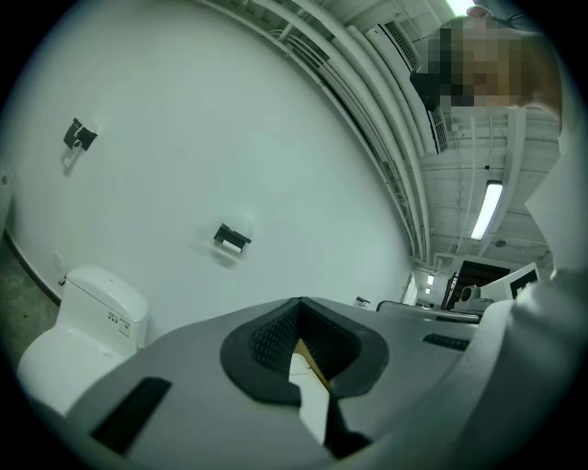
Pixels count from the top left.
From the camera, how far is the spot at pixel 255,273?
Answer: 85.1 cm
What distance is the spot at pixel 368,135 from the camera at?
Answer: 124.5 cm
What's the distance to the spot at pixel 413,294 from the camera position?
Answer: 404.3 cm
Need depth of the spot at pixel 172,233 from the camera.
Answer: 56.6 cm
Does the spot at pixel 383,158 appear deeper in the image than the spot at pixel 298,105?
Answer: yes
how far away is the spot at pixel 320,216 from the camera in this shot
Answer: 109.6 cm
